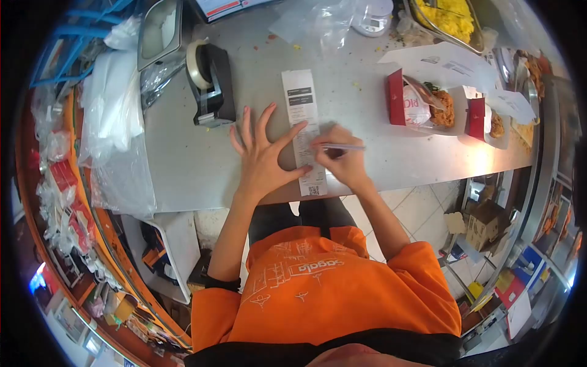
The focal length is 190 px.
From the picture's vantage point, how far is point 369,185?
326 millimetres

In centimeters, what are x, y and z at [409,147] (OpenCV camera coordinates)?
(24.3, -8.3, 36.5)

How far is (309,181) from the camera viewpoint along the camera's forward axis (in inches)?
14.99

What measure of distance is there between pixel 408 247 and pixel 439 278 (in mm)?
105

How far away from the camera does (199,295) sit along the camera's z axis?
282mm

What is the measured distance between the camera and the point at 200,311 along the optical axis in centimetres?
24.9

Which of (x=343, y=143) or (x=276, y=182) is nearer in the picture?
(x=343, y=143)

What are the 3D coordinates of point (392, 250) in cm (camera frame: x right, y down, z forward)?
(19.6, 14.0, 34.8)

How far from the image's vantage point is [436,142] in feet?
1.178

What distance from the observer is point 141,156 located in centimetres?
33.6

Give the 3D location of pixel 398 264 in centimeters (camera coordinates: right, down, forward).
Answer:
(18.9, 15.5, 30.5)

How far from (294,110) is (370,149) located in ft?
0.558

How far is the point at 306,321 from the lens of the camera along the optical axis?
0.194 metres

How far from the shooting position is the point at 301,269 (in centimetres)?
28.3

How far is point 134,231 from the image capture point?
0.975m

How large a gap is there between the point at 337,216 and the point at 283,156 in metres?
0.273

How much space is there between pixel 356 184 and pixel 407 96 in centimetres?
19.9

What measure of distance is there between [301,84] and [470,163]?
0.514 m

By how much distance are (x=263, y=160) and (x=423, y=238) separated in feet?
5.463
